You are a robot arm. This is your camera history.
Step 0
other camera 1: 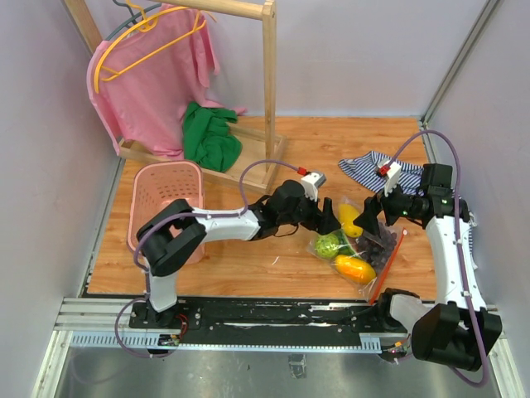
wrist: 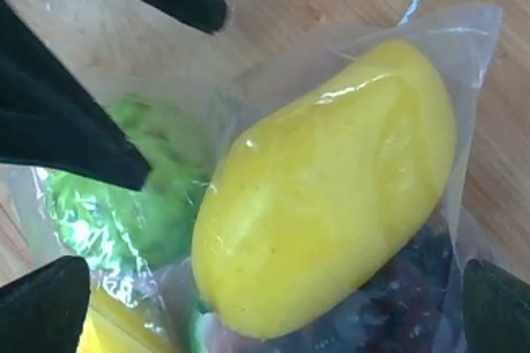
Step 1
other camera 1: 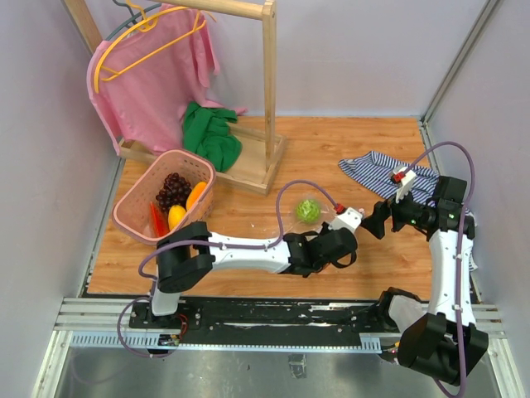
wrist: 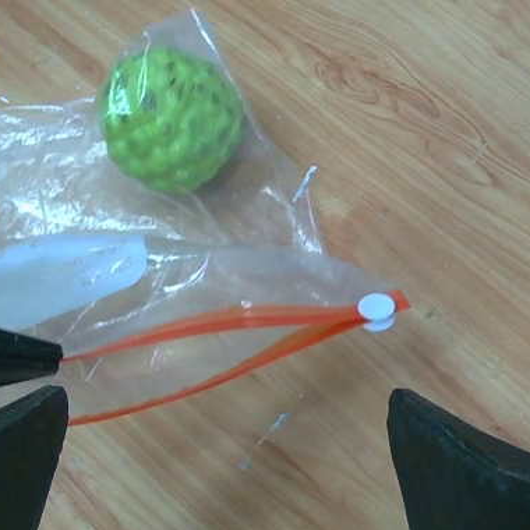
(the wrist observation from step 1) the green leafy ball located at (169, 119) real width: 74 mm
